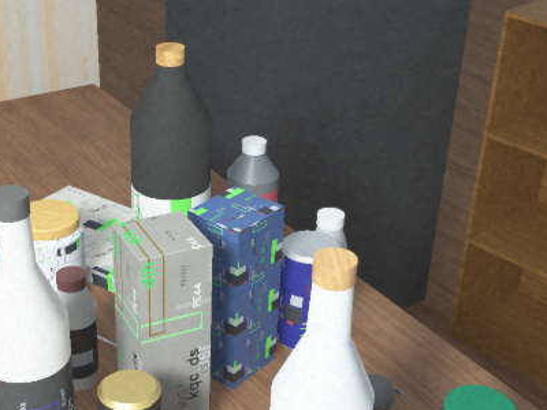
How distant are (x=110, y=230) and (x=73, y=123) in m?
0.407

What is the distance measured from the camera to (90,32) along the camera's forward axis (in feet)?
5.568

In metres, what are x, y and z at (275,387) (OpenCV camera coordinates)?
(0.002, 0.134, 0.699)

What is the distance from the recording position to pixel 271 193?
1.203 metres

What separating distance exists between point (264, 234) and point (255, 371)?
0.546 feet

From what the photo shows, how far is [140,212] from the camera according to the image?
3.435 feet

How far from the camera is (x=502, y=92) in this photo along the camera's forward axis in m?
2.062

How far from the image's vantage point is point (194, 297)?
857 mm

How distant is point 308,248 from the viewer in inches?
40.00

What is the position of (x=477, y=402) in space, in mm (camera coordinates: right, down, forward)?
(173, 168, 818)

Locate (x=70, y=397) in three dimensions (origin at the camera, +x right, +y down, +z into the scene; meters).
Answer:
(-0.172, 0.163, 0.795)

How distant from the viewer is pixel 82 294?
935 millimetres

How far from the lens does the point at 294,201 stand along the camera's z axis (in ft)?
6.705

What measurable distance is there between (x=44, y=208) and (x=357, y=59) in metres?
1.036

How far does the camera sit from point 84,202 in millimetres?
1290
